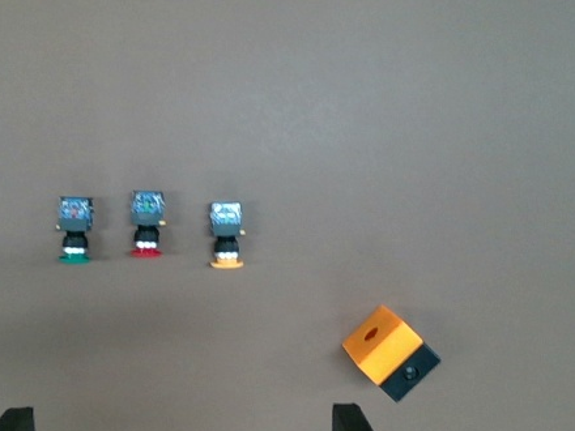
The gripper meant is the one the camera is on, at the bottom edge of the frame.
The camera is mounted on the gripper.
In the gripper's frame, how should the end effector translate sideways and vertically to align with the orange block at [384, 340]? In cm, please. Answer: Right: 20 centimetres; down: 11 centimetres.
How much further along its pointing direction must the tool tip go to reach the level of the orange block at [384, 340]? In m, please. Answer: 0.39 metres.
